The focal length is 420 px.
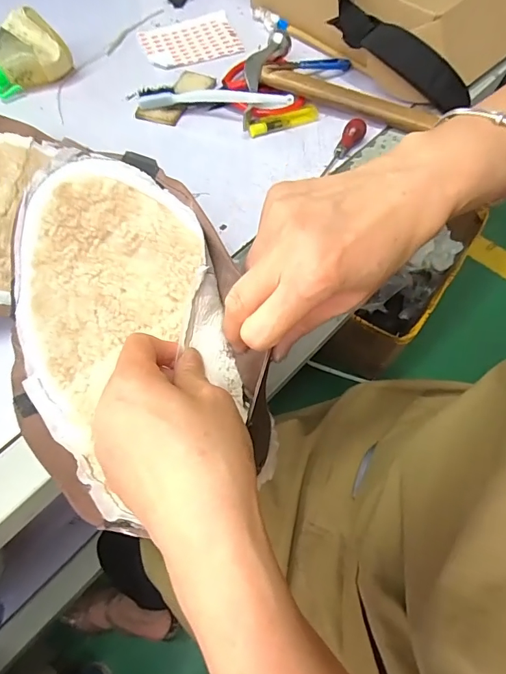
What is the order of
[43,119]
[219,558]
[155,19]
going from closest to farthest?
[219,558], [43,119], [155,19]

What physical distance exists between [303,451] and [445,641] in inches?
9.55

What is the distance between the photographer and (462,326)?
4.460ft

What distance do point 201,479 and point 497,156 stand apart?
8.70 inches

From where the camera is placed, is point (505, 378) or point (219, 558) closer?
point (219, 558)

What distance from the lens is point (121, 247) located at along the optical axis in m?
0.306

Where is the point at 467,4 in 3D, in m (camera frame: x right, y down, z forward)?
(0.216, -0.338, 0.438)

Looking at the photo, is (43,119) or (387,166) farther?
(43,119)

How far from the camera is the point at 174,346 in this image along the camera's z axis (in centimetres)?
25.5

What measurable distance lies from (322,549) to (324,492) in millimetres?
51

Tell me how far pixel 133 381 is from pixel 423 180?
0.574ft

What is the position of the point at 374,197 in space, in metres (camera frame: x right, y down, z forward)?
(0.060, -0.070, 0.214)

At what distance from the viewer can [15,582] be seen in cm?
60.4

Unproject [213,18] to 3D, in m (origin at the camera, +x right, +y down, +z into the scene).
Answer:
(-0.052, -0.412, 0.542)

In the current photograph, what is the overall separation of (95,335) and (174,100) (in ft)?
0.964

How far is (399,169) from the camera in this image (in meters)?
0.221

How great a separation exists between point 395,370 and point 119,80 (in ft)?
3.902

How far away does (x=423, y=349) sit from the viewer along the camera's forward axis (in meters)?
1.404

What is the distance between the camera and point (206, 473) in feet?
0.567

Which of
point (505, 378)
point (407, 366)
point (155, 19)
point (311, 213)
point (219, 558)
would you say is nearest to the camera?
point (219, 558)

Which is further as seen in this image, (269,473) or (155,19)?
(155,19)

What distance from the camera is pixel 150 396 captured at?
190mm

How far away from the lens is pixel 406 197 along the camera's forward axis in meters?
0.216
